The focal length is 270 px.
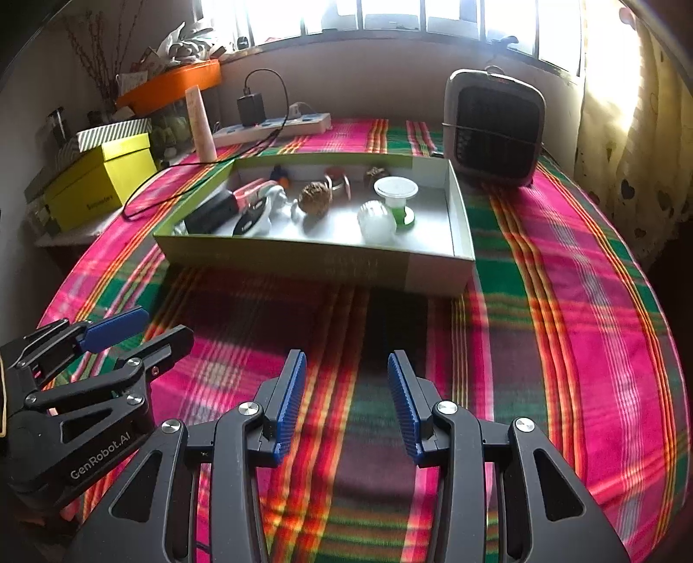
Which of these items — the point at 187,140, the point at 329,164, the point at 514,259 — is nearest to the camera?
the point at 514,259

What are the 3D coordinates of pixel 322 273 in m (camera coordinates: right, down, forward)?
(-0.014, -0.011, 0.169)

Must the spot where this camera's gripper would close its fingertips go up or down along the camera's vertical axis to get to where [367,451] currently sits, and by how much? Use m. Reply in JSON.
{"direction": "down", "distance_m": 0.039}

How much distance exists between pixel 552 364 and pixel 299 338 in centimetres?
15.8

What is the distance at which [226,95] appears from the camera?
1.671 feet

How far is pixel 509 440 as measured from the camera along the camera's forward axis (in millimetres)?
62

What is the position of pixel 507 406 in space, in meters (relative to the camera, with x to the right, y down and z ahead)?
(0.087, 0.061, 0.113)

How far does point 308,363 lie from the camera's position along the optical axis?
141mm

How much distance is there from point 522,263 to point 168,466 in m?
0.237

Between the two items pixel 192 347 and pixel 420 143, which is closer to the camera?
pixel 192 347

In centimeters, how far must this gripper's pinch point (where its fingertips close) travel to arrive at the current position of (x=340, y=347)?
1.8

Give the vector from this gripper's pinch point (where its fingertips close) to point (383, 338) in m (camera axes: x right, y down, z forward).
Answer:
(0.021, -0.010, 0.018)

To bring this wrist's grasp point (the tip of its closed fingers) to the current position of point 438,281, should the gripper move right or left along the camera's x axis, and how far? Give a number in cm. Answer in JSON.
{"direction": "right", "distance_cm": 5.5}

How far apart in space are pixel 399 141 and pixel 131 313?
40.5 centimetres

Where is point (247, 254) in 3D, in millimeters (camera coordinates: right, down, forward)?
(-65, -24, 169)

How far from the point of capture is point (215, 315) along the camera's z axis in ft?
0.544

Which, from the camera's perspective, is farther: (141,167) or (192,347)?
(141,167)

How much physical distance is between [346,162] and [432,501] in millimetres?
279

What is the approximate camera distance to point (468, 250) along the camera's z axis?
14.6cm

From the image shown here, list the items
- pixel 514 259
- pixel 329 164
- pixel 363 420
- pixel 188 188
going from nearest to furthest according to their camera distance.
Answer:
pixel 363 420
pixel 514 259
pixel 329 164
pixel 188 188

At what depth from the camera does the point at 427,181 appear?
0.245m

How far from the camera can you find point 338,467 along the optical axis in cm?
10.3

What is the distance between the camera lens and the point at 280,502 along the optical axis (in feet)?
0.301

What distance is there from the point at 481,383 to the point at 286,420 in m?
0.103

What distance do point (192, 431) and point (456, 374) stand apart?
0.125 metres

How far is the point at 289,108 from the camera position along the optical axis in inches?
16.23
